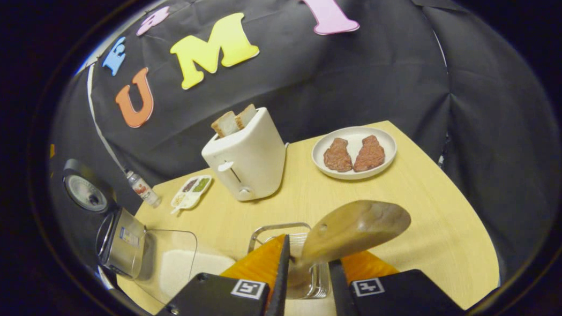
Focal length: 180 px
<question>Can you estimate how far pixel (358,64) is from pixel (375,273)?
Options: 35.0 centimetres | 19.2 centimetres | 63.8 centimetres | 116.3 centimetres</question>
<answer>63.8 centimetres</answer>
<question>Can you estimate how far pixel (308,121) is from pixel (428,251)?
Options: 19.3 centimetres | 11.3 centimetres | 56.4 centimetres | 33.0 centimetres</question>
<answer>56.4 centimetres</answer>
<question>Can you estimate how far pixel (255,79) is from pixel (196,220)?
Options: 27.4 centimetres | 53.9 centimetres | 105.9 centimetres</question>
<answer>53.9 centimetres</answer>
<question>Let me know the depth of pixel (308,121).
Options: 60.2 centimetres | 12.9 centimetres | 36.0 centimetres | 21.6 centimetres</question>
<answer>60.2 centimetres</answer>
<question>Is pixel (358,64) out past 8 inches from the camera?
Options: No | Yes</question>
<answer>Yes</answer>
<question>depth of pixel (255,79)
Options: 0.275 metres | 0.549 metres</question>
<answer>0.549 metres</answer>
